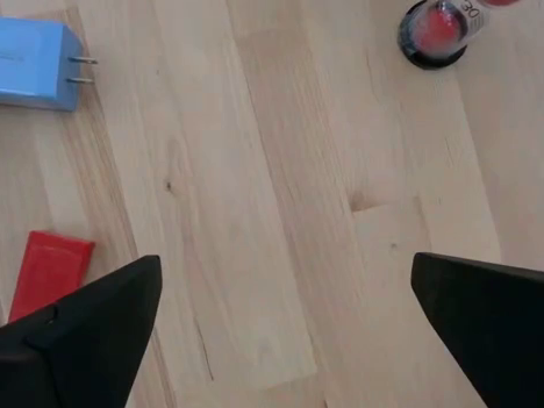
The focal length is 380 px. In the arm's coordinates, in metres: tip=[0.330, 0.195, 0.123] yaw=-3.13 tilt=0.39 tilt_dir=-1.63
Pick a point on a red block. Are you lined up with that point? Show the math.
Red block: pixel (49, 270)
Where the gripper would land: (267, 243)
Error right in the image ≈ -0.130 m
Error up in the image ≈ -0.014 m
Image right, in the arm's axes = (cos(yaw), sin(yaw)) = (cos(-3.13), sin(-3.13)) = (-1.000, -0.012)
Image up, in the arm's axes = (-sin(yaw), cos(yaw)) = (0.012, -1.000)
Move = error right · image right + error up · image up = -0.130 · (-1.000, -0.012) + (-0.014) · (0.012, -1.000) = (0.130, 0.016) m
Target = tip + move = (0.330, 0.195) + (0.130, 0.016) = (0.460, 0.211) m
Distance to move = √(0.130² + 0.016²) = 0.131 m
Lined up (within 0.02 m)? 0.131 ≥ 0.02, so no
